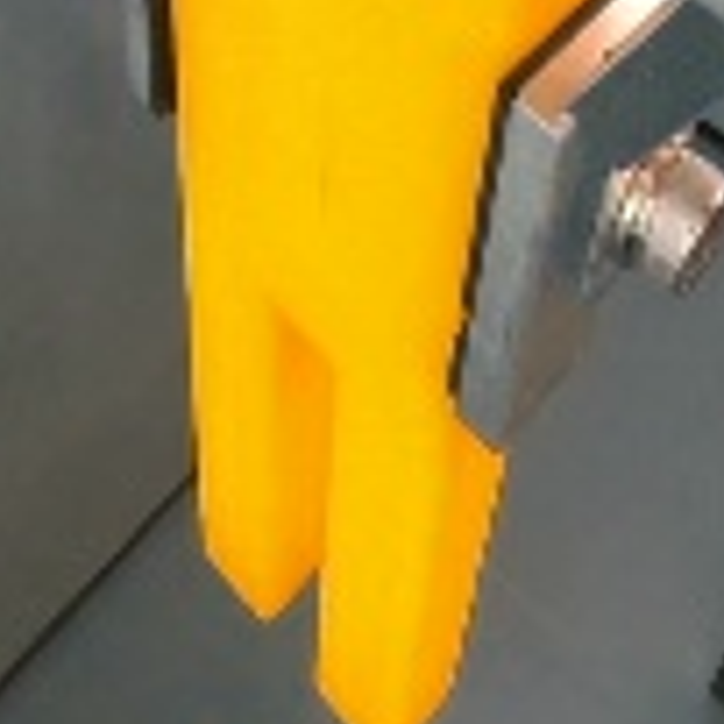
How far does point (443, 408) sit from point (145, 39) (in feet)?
0.195

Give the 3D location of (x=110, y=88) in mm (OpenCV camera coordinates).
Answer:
(-106, -86, 463)

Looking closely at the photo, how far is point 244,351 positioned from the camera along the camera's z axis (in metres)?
0.190

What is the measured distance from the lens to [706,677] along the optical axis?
1.510 ft

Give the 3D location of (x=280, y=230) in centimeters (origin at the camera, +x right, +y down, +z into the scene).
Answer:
(-1.2, -1.4, 16.3)

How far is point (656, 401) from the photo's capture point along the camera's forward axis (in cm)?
53.1

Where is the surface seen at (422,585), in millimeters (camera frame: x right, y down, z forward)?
(9, 27, 180)

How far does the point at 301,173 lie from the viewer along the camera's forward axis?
0.501 ft

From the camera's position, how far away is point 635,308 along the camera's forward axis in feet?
1.836

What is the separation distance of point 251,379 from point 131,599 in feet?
0.936

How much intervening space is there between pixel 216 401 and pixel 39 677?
268 millimetres

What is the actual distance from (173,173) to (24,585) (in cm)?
14.6

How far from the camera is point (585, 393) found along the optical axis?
20.89 inches

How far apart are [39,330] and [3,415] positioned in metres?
0.030

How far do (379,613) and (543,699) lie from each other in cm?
27.5

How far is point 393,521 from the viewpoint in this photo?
17.4cm

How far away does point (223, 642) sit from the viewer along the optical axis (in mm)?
451

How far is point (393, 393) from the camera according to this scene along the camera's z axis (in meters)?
0.159
